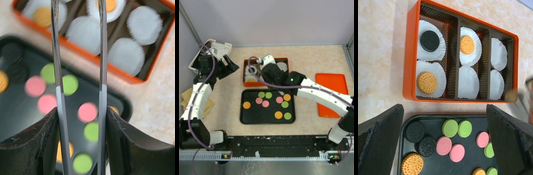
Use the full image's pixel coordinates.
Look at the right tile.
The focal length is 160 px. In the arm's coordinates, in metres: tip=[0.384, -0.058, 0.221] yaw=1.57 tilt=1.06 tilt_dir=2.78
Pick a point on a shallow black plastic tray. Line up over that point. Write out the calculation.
Shallow black plastic tray: at (432, 117)
Spot straight below the gripper: (390, 103)
Error right in the image ≈ 0.094 m
Error up in the image ≈ -0.032 m
Image right, in the arm's axes = (cos(yaw), sin(yaw)) = (cos(1.57), sin(1.57)) = (0.001, 1.000)
Image up, in the arm's axes = (-sin(yaw), cos(yaw)) = (-1.000, 0.001)
Move = error right × image right + error up × image up = 0.094 × (0.001, 1.000) + (-0.032) × (-1.000, 0.001) = (0.032, 0.094) m
New position = tip + move = (0.384, -0.058) + (0.032, 0.094) = (0.416, 0.036) m
Distance to move = √(0.032² + 0.094²) = 0.099 m
Lined up to begin with (within 0.02 m)? 0.099 ≥ 0.02, so no
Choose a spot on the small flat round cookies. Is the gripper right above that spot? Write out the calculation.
Small flat round cookies: at (450, 128)
Spot straight below the gripper: (390, 103)
Error right in the image ≈ 0.145 m
Error up in the image ≈ -0.060 m
Image right, in the arm's axes = (cos(yaw), sin(yaw)) = (cos(1.57), sin(1.57)) = (0.001, 1.000)
Image up, in the arm's axes = (-sin(yaw), cos(yaw)) = (-1.000, 0.001)
Move = error right × image right + error up × image up = 0.145 × (0.001, 1.000) + (-0.060) × (-1.000, 0.001) = (0.060, 0.145) m
New position = tip + move = (0.384, -0.058) + (0.060, 0.145) = (0.444, 0.087) m
Distance to move = √(0.060² + 0.145²) = 0.157 m
Lined up (within 0.02 m)? 0.157 ≥ 0.02, so no
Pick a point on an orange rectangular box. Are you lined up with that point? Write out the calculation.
Orange rectangular box: at (410, 54)
Spot straight below the gripper: (390, 103)
Error right in the image ≈ 0.026 m
Error up in the image ≈ 0.097 m
Image right, in the arm's axes = (cos(yaw), sin(yaw)) = (cos(1.57), sin(1.57)) = (0.001, 1.000)
Image up, in the arm's axes = (-sin(yaw), cos(yaw)) = (-1.000, 0.001)
Move = error right × image right + error up × image up = 0.026 × (0.001, 1.000) + 0.097 × (-1.000, 0.001) = (-0.097, 0.026) m
New position = tip + move = (0.384, -0.058) + (-0.097, 0.026) = (0.287, -0.032) m
Distance to move = √((-0.097)² + 0.026²) = 0.100 m
Lined up (within 0.02 m)? 0.100 ≥ 0.02, so no
